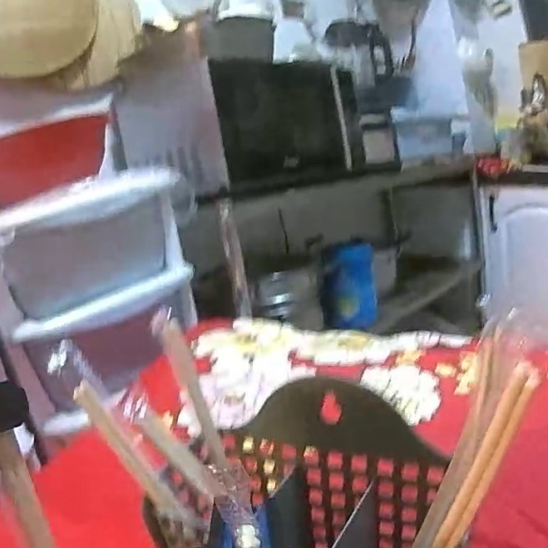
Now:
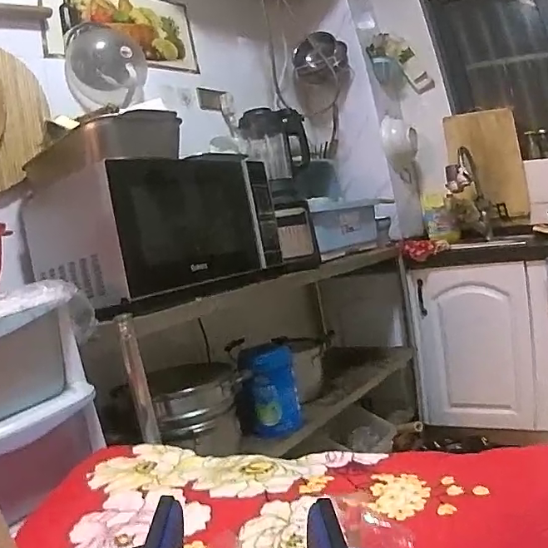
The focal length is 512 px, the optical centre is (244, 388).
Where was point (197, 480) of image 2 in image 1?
[300, 348]
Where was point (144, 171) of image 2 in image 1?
[241, 71]
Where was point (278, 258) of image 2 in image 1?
[362, 160]
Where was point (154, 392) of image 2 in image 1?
[248, 275]
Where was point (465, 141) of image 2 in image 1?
[540, 68]
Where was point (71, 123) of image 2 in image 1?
[170, 24]
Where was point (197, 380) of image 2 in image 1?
[284, 268]
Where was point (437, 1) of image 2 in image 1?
out of view
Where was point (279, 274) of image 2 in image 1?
[363, 176]
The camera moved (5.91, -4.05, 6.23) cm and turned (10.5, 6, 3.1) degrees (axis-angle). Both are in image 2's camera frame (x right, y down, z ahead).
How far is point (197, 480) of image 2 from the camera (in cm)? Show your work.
Match in image 1: (300, 348)
Lens distortion: small
With the camera's turn undone = (300, 348) rotated by (-10.5, -6, -3.1) degrees = (246, 441)
Parallax in x = 246 - 197 = 49 px
Pixels from centre = 246 - 244 = 2 px
Depth = (focal length * move right - pixels from centre * move ahead) / parallax = (512 * 5.91 - 2 * 6.23) / 49 = (3025.92 - 12.46) / 49 = 3013.46 / 49 = 61.5 cm
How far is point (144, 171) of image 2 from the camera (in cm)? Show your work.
Match in image 1: (241, 71)
Lens distortion: too large to triangulate
Depth ≈ 84.9 cm
